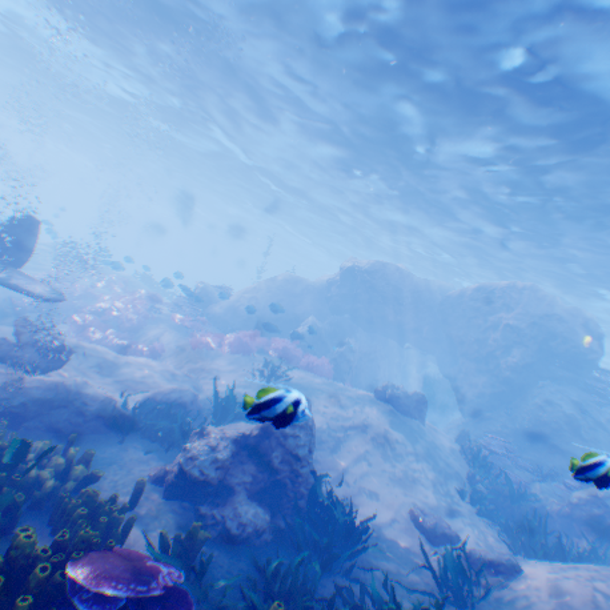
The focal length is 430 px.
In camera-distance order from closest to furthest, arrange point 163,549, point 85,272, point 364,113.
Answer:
point 163,549 → point 364,113 → point 85,272

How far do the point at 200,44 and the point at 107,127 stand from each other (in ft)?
73.3

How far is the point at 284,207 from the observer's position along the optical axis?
122ft

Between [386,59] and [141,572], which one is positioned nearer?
[141,572]

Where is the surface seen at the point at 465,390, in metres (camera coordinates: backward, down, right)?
(-20.94, 4.24, 8.10)

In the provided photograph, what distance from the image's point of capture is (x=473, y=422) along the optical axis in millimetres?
19997

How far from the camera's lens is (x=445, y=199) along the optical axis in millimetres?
21603

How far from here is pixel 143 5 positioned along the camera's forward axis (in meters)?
16.5

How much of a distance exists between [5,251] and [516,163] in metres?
17.2

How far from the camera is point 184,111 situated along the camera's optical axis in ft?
83.2

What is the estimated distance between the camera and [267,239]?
56.5m

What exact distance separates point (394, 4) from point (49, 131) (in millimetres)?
47524

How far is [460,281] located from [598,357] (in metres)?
18.2

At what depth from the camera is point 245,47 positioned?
1618 centimetres

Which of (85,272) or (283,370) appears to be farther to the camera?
(85,272)

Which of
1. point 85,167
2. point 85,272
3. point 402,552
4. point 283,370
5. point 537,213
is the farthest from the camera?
point 85,167

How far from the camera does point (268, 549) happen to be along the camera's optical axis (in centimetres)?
751

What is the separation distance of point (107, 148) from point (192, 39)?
3063cm

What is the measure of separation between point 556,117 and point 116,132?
34665mm

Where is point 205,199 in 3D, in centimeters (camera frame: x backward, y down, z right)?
(-4779, -1188, -1070)

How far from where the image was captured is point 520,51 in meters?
10.6

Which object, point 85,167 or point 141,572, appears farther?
point 85,167

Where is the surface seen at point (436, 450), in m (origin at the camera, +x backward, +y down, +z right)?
(-14.28, 4.82, 4.45)
